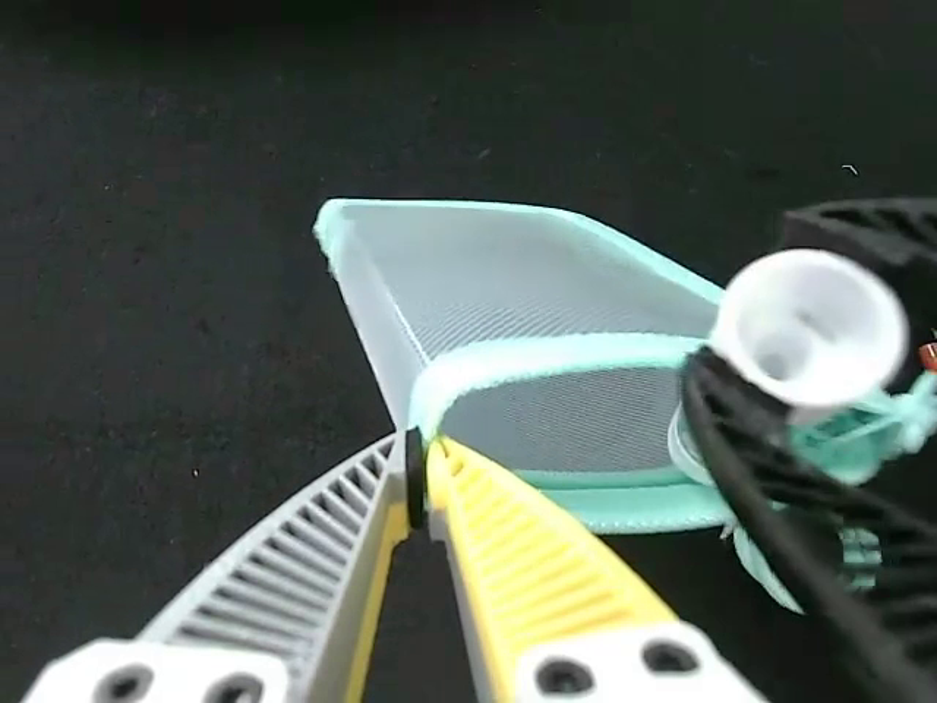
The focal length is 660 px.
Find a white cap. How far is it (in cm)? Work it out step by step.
Position in the image: (811, 328)
Edge pixels: (760, 388), (864, 269)
Size in pixels = √((864 − 760)² + (388 − 269)²) = 158 px
Physical size ≈ 2.1 cm
Depth = focal length × physical size ÷ size in pixels = 660 × 2.1 ÷ 158 = 8.8 cm
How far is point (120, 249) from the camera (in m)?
0.333
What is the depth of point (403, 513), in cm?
11.9
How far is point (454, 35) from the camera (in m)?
0.397
